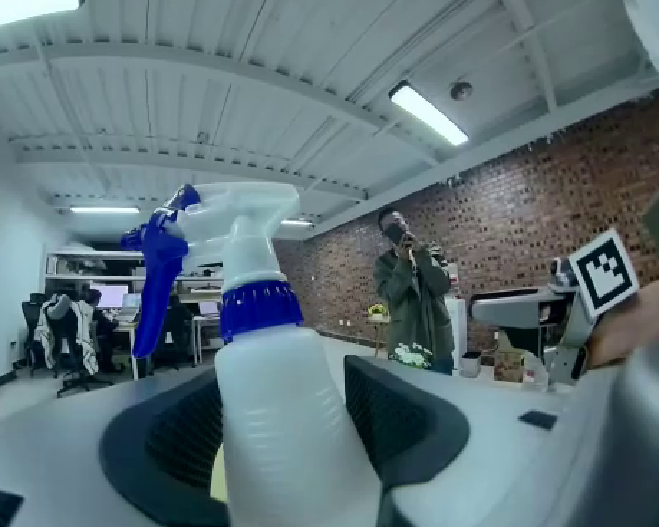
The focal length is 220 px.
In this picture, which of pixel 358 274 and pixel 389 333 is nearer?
pixel 389 333

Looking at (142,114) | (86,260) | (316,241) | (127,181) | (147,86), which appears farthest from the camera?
(316,241)

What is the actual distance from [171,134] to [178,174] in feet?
2.831

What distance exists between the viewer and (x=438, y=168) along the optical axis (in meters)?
2.976

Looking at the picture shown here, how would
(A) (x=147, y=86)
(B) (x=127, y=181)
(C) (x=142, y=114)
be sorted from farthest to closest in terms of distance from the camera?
1. (B) (x=127, y=181)
2. (C) (x=142, y=114)
3. (A) (x=147, y=86)

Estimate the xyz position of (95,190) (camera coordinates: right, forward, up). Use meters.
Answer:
(-3.582, 2.081, 1.168)

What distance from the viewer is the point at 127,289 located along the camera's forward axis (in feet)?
7.540

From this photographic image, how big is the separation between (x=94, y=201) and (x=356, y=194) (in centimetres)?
479.7

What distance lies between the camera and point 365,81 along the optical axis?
1.667 m

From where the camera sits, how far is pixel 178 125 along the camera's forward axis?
1.679 metres

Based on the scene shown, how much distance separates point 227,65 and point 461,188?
10.123ft

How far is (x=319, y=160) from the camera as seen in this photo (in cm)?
289.5

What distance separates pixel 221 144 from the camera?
2.156 meters

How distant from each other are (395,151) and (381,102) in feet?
3.310

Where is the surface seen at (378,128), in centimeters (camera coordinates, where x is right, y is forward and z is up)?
(56.8, 213.0, 142.7)

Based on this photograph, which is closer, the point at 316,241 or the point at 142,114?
the point at 142,114

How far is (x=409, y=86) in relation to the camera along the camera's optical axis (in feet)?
4.416

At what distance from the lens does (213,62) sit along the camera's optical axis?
1.073 meters

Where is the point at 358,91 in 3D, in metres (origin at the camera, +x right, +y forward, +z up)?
(0.342, 1.785, 1.638)

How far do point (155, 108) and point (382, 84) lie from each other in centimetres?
218.4

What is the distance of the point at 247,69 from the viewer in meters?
1.247

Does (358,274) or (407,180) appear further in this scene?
(358,274)

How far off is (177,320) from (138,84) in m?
2.700
